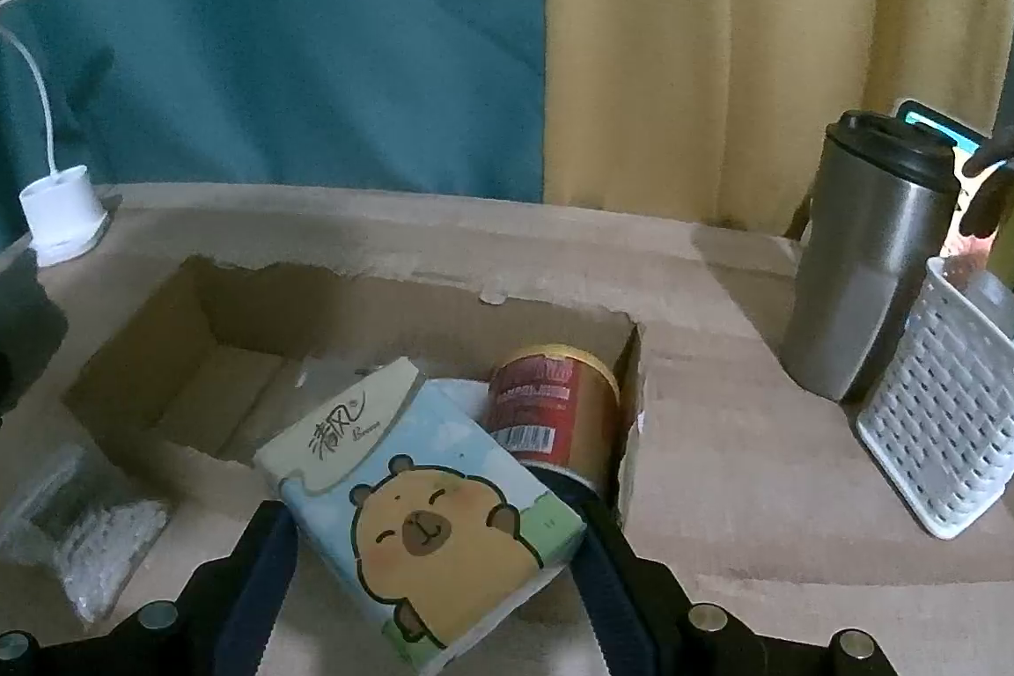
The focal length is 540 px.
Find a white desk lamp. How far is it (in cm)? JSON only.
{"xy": [65, 213], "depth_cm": 46.7}
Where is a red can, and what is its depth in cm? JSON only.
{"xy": [554, 400], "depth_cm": 19.5}
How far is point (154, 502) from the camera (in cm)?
23.7
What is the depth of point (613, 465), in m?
0.190
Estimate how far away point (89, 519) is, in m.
0.210
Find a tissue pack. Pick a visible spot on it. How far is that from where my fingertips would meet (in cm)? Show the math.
Where the fingertips would meet: at (438, 515), depth ≈ 12.9 cm
Tissue pack: at (427, 519), depth ≈ 10.6 cm
Ahead = object depth − fingertip depth = 10.6 − 12.9 = -2.3 cm
Right of the fingertips ≈ -0.2 cm
Down from the fingertips ≈ -0.5 cm
Total distance = √(ahead² + right² + down²) = √((-2.3)² + (-0.2)² + (-0.5)²) = 2.4 cm
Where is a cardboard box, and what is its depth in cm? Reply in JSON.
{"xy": [226, 356], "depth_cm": 33.3}
